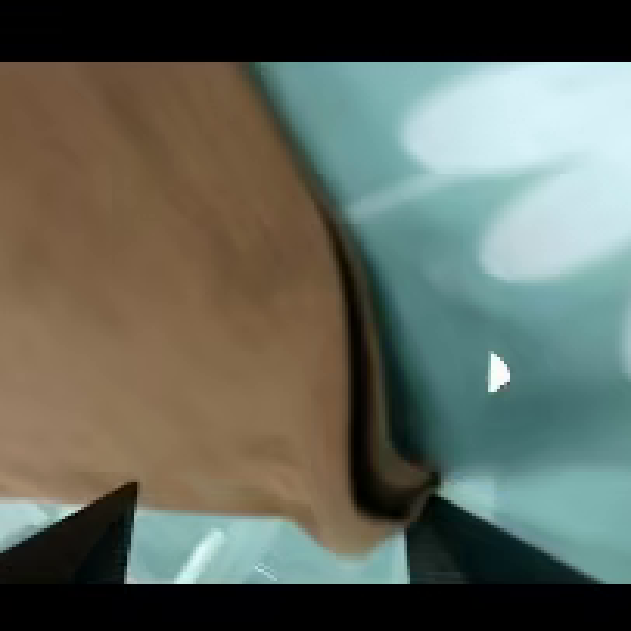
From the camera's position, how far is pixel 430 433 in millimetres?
171

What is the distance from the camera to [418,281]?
0.480 ft

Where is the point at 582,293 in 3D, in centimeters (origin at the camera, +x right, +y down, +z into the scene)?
(4.8, -0.4, 13.2)

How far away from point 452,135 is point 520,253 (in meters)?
0.03

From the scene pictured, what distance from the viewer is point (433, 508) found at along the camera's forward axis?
173 mm

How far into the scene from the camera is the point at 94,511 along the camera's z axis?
16.4cm

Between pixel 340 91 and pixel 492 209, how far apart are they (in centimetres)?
3.4

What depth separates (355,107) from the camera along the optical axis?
0.424ft

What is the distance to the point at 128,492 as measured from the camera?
18.0 centimetres

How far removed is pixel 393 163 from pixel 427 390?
55 millimetres

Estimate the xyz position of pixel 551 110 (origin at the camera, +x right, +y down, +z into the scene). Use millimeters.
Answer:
(36, -31, 115)

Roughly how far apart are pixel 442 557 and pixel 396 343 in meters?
0.05

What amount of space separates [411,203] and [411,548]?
97mm

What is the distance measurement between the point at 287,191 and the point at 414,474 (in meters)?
0.08

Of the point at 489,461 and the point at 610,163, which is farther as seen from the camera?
the point at 489,461

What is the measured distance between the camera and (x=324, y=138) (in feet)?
0.45

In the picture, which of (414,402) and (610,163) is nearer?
(610,163)

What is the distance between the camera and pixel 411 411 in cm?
16.9

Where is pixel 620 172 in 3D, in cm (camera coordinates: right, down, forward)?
(4.7, -2.2, 11.6)

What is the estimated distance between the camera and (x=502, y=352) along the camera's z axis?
0.15 metres
